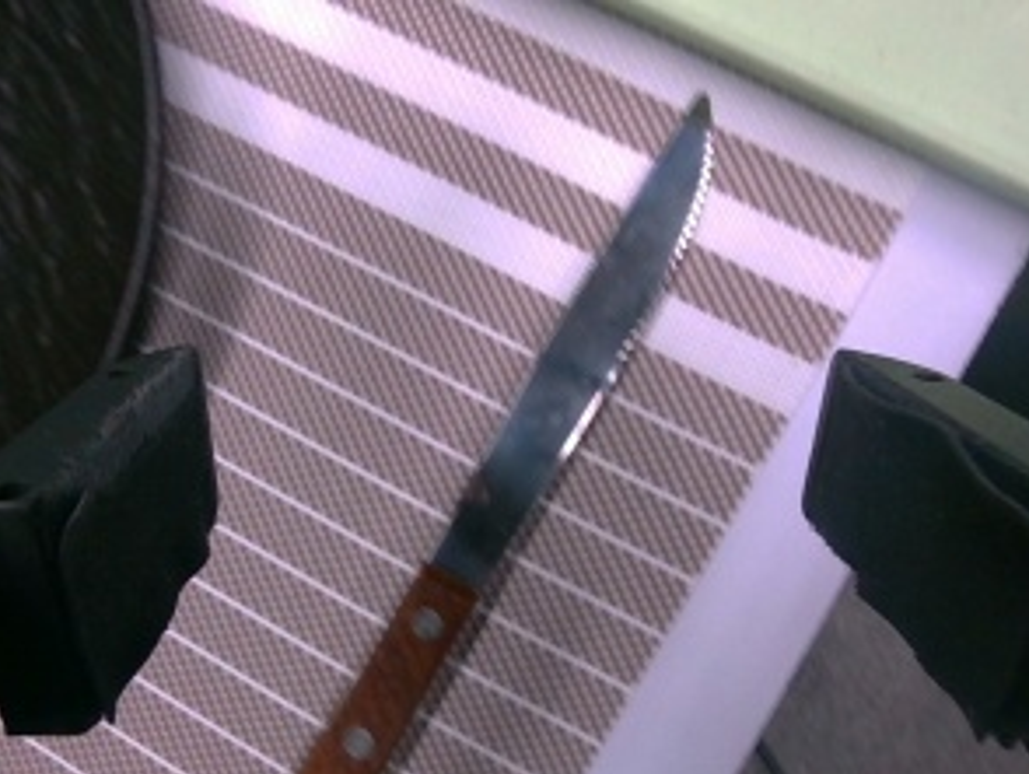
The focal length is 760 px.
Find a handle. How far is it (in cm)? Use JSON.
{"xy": [348, 761], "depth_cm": 15.7}
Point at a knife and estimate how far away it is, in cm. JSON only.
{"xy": [579, 362], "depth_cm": 15.3}
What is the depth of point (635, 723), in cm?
15.3
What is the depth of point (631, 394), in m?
0.153
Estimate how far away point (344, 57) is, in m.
0.160
